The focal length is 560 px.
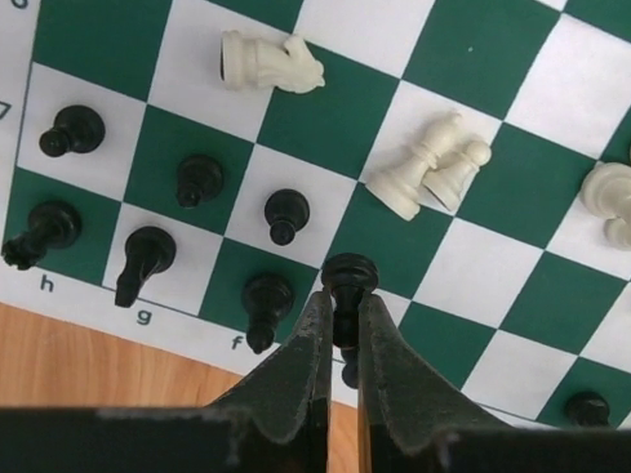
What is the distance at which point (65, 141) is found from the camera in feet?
0.562

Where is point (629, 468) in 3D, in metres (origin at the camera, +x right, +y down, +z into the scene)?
(0.019, 0.014, 0.032)

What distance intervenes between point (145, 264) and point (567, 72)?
0.499 feet

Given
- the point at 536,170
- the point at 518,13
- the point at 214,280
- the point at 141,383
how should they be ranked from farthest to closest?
the point at 141,383 → the point at 214,280 → the point at 536,170 → the point at 518,13

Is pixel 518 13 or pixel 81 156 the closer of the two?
pixel 518 13

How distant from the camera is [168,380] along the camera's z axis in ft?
0.767

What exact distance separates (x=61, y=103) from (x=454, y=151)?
13.0cm

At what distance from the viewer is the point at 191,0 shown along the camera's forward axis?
0.171 m

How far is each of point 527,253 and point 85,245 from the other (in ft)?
0.529

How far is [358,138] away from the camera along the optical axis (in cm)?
18.6

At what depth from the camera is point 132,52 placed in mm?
179

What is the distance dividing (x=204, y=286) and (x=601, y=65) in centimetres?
15.7

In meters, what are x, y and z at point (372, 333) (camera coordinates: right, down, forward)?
(0.011, 0.019, 0.109)

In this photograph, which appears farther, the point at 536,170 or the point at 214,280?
the point at 214,280

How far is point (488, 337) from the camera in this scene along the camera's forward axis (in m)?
0.216

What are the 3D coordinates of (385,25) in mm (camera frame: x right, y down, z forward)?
(22, -65, 170)

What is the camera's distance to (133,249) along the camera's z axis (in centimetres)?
19.5

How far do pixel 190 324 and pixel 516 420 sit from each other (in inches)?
5.62

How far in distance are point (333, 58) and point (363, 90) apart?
0.045 feet

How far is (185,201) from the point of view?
17.5 cm

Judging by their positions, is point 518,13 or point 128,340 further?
point 128,340

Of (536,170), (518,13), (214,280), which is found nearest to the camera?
(518,13)

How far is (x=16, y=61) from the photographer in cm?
18.2
